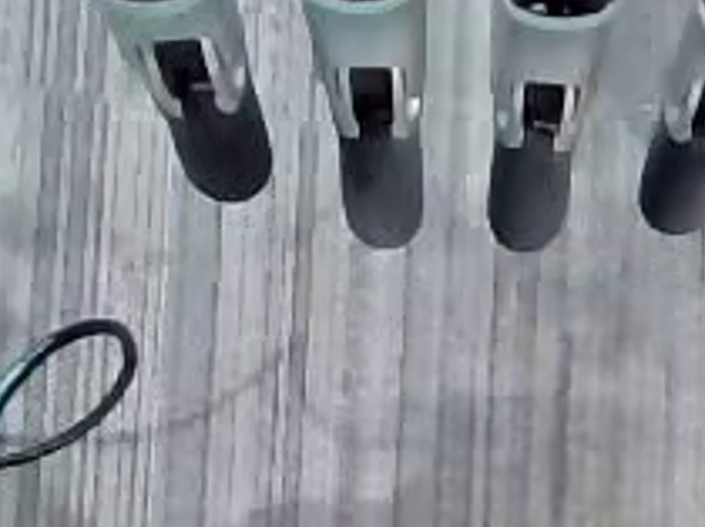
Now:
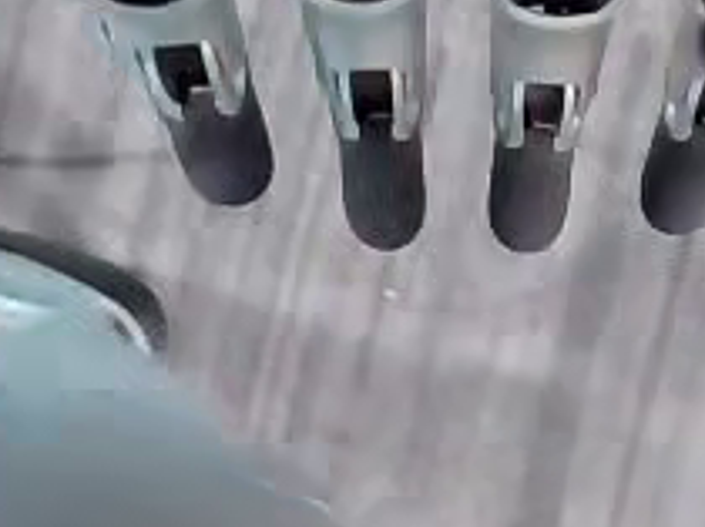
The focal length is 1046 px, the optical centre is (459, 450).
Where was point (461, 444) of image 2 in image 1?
out of view
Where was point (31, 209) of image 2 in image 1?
out of view
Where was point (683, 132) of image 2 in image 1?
on the gripper
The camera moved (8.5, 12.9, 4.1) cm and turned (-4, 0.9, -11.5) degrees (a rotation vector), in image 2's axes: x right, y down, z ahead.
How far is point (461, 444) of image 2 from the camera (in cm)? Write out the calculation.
In image 1: out of view, so can't triangulate
Depth ~ 63.5 cm
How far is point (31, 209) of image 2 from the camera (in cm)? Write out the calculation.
In image 1: out of view, so can't triangulate
Depth ~ 56.4 cm
